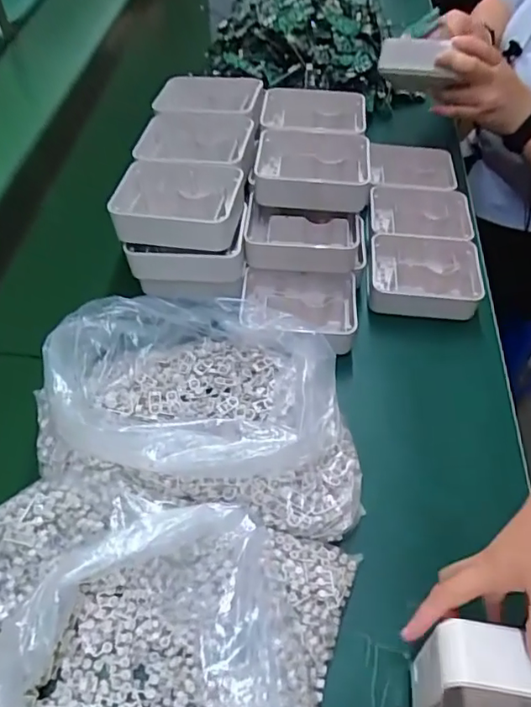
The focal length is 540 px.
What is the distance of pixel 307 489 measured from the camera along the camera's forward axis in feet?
1.551

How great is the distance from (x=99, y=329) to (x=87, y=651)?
10.64 inches

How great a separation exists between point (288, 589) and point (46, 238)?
5.011ft

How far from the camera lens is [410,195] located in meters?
0.707

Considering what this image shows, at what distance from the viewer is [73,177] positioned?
5.149 feet

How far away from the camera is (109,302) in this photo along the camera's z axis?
515mm

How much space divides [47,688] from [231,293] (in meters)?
0.398

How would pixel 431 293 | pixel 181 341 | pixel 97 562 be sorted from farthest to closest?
pixel 431 293 > pixel 181 341 > pixel 97 562

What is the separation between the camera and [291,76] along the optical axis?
0.816 metres

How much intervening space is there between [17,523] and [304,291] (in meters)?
0.385

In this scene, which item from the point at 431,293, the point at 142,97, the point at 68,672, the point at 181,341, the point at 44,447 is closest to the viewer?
the point at 68,672

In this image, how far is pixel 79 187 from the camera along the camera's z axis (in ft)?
5.298

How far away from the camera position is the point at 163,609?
409 millimetres

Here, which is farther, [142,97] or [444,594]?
[142,97]

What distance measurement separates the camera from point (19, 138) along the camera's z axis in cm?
138.7

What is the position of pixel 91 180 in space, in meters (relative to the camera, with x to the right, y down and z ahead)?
(-0.524, -0.519, 1.617)

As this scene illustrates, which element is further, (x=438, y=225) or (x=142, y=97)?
(x=142, y=97)

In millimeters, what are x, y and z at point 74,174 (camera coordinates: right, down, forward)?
(-555, -521, 1561)

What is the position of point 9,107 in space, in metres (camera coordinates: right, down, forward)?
(-0.617, -0.592, 1.297)

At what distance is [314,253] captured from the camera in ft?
1.916

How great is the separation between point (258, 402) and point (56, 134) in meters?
1.224

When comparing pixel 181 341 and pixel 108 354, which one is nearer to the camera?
pixel 108 354

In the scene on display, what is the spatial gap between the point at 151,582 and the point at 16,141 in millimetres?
1336
